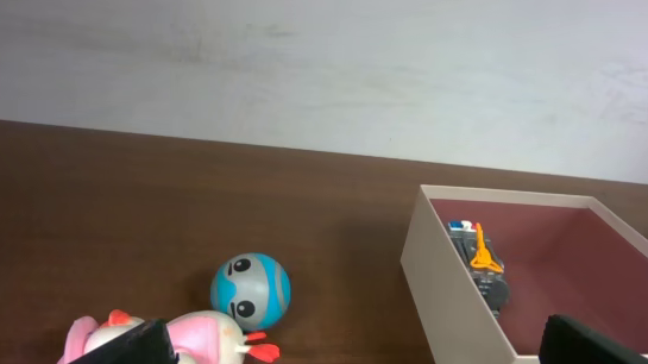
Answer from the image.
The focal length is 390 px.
Q: Where does the pink-white duck toy @ [208, 338] sit relative to the end effector, in its frame, along all three axes?
a: left by 3.6 inches, up by 4.2 inches and forward by 4.0 inches
b: left by 3.6 inches, down by 4.2 inches and forward by 4.0 inches
c: right by 3.6 inches, down by 4.2 inches and forward by 4.0 inches
d: right by 3.6 inches, up by 4.2 inches and forward by 4.0 inches
A: b
Q: Is the blue toy @ [250, 293] leftward or rightward of the gripper?
a: right
b: left
A: b
Q: Please report the distance between the lens and the blue toy @ [250, 293].
a: 5.9 inches
b: 10.6 inches
c: 19.1 inches
d: 3.3 inches
A: b
